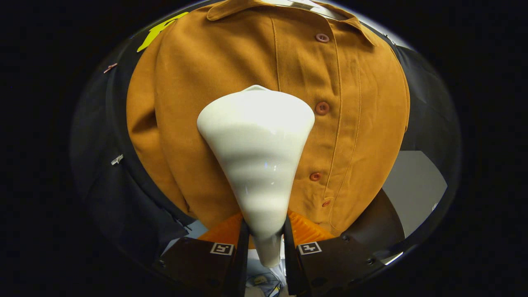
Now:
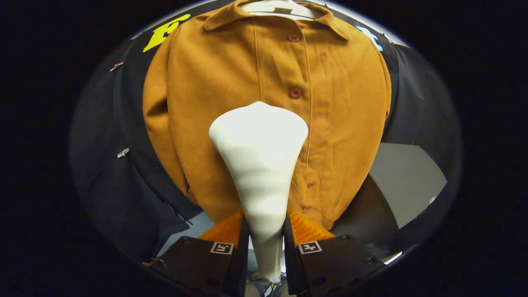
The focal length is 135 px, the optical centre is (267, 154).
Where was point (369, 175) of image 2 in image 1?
[382, 189]
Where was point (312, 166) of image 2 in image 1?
[330, 187]
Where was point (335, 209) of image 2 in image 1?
[345, 222]
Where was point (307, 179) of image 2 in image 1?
[323, 199]
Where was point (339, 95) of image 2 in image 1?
[366, 109]
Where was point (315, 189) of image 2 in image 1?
[329, 206]
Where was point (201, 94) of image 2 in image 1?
[201, 105]
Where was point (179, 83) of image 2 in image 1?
[170, 90]
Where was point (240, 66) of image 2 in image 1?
[255, 67]
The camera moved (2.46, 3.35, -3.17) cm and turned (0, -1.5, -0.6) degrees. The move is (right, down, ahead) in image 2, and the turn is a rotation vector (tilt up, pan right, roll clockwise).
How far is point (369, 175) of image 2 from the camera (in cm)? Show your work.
Match in image 1: (382, 189)
Lens distortion: too large to triangulate
Depth by eye ~ 22.4 cm
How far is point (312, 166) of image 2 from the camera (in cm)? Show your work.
Match in image 1: (330, 187)
Lens distortion: too large to triangulate
Depth by eye ~ 20.8 cm
